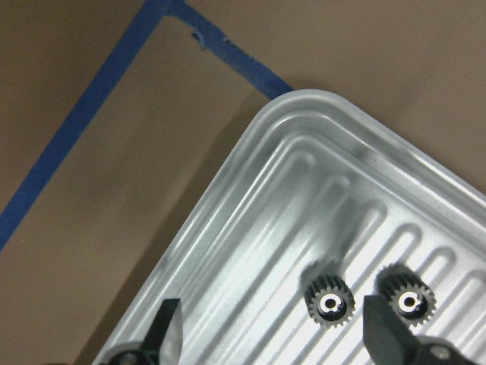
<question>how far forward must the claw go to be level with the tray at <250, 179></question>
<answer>0.8 cm</answer>
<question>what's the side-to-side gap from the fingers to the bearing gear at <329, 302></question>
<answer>right 2.7 cm</answer>
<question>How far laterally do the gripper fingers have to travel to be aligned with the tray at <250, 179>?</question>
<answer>left 0.9 cm</answer>
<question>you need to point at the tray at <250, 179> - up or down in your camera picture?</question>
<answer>up</answer>
